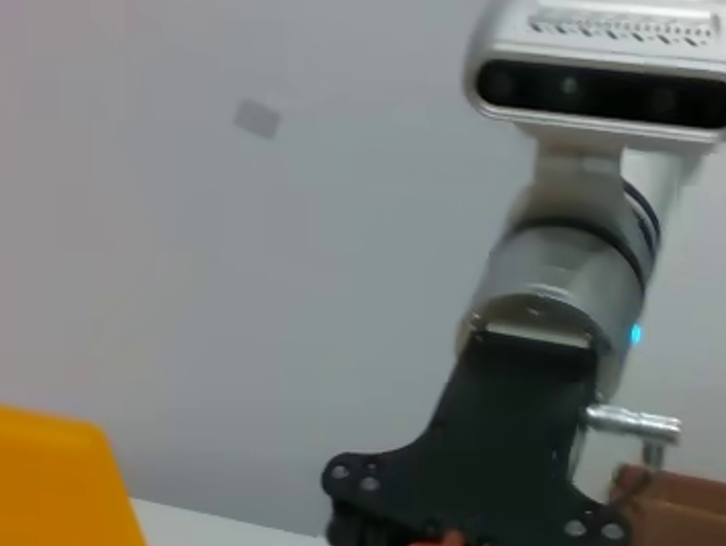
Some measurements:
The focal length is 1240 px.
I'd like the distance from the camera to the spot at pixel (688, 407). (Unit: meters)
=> 2.791 meters
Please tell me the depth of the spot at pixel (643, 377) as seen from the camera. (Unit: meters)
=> 2.780 meters
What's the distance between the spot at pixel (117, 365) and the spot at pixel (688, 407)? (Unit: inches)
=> 83.1 inches
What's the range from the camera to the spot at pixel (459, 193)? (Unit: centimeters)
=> 90.1 centimeters
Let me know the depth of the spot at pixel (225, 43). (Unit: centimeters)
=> 87.7 centimeters
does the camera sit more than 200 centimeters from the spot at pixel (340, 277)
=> no
